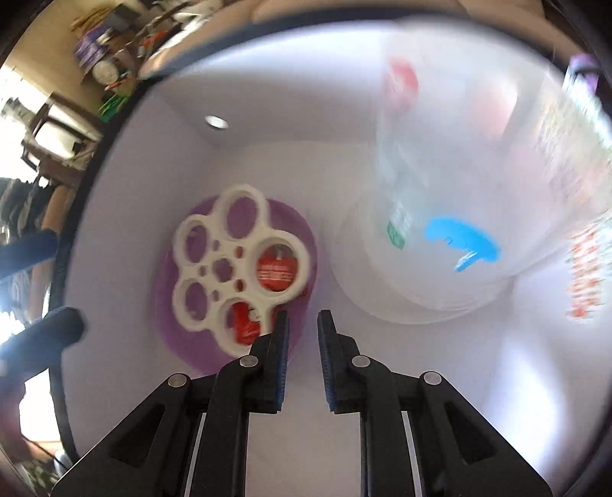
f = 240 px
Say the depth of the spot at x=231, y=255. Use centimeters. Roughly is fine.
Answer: Estimated at 17 centimeters.
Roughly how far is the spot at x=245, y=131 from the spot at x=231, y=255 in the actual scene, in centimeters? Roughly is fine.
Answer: Approximately 11 centimeters.
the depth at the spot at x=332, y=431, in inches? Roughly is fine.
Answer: 5 inches.
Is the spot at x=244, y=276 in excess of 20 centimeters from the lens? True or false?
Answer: false
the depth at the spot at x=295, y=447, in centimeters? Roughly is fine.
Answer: The spot at x=295, y=447 sits about 14 centimeters away.
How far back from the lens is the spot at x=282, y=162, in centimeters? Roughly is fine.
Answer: Looks like 19 centimeters.
